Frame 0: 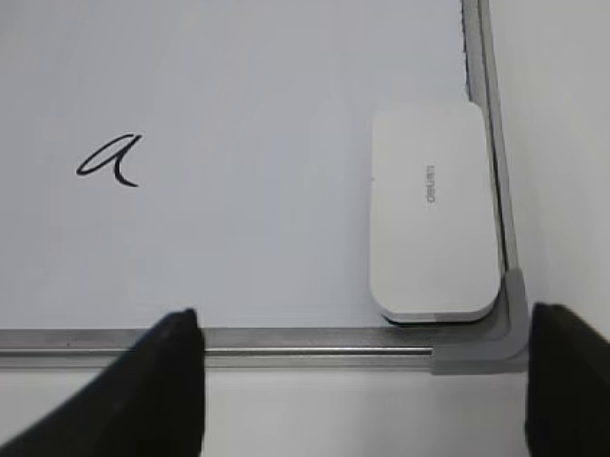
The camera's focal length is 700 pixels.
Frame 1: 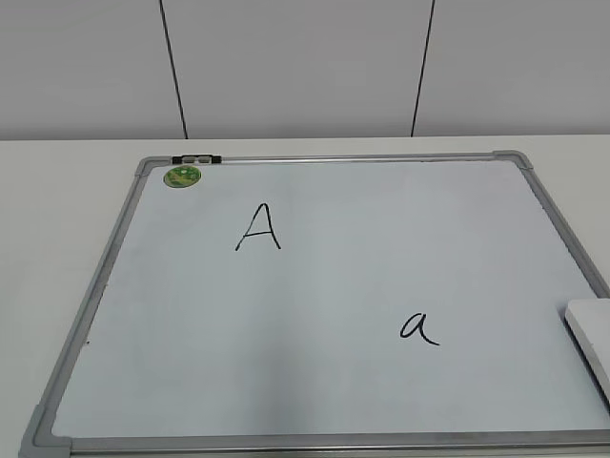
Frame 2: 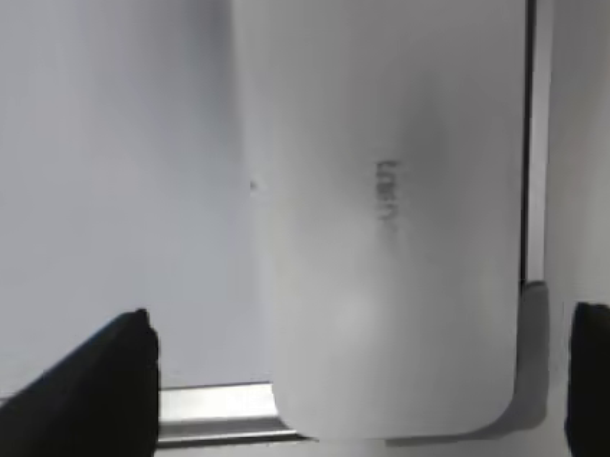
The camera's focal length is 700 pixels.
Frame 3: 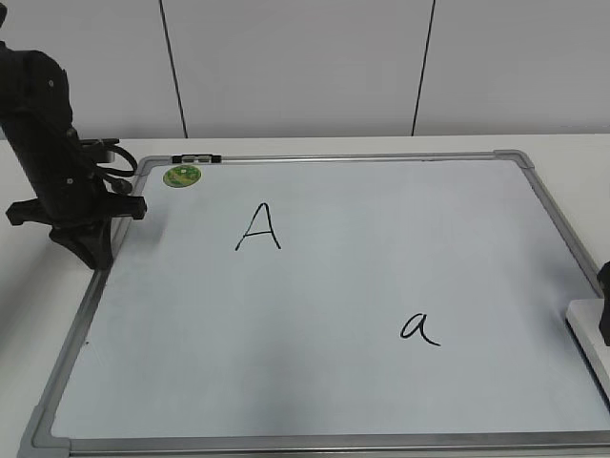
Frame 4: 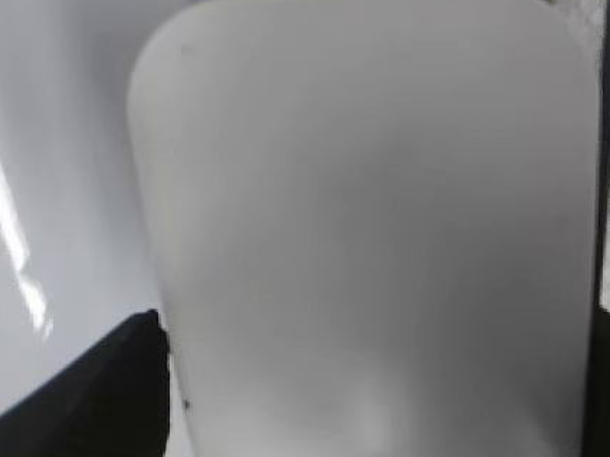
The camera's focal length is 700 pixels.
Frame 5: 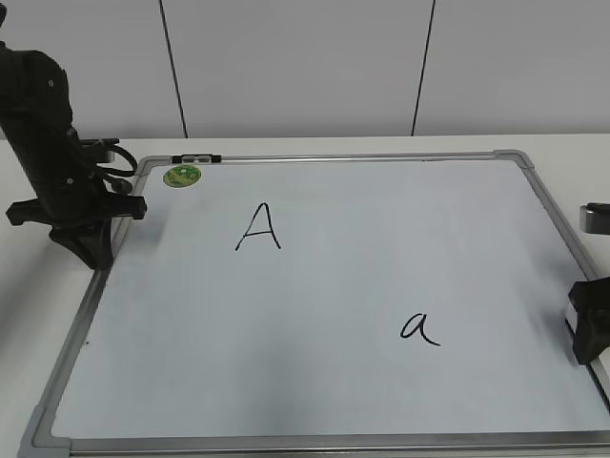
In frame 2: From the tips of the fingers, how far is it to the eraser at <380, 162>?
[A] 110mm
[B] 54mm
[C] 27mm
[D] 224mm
[B]

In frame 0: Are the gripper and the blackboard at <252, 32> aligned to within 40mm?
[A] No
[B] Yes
[A]

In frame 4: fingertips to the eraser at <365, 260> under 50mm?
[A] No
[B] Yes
[B]

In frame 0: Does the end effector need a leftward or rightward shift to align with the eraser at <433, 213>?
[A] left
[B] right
[B]

